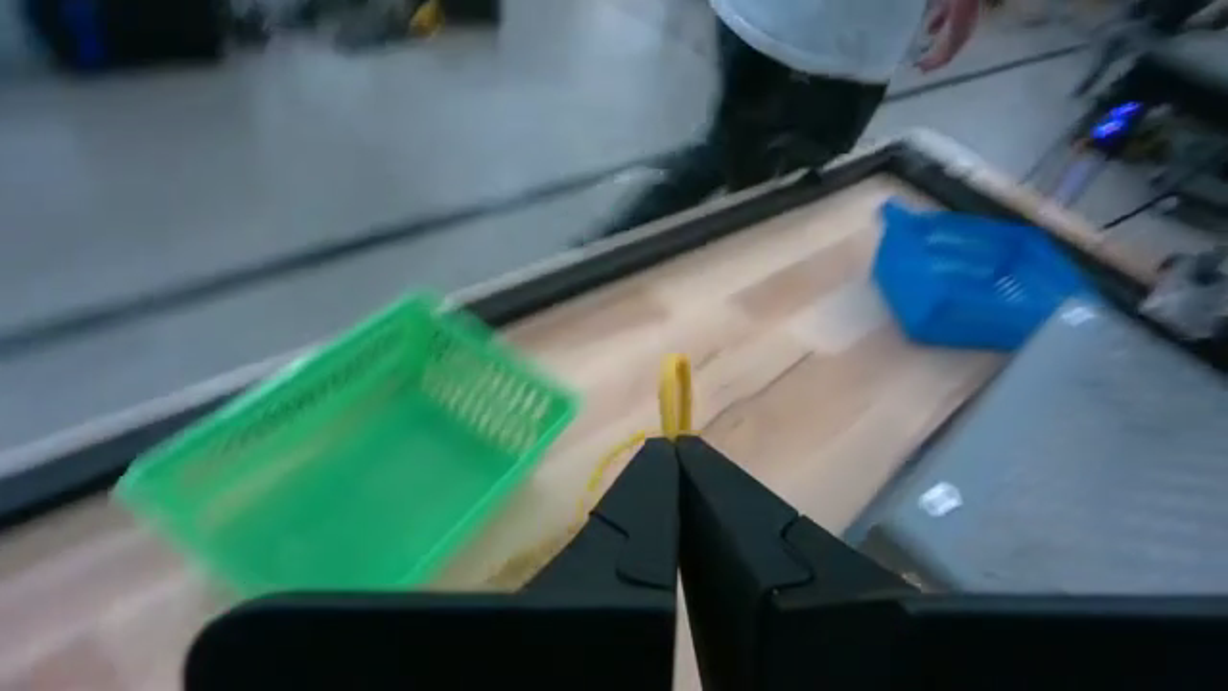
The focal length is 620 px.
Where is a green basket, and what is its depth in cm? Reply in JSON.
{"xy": [334, 480], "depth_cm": 30.4}
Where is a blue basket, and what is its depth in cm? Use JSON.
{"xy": [973, 277], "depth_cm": 56.3}
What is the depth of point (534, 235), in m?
1.916
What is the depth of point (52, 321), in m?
1.338
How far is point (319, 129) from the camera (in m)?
2.080
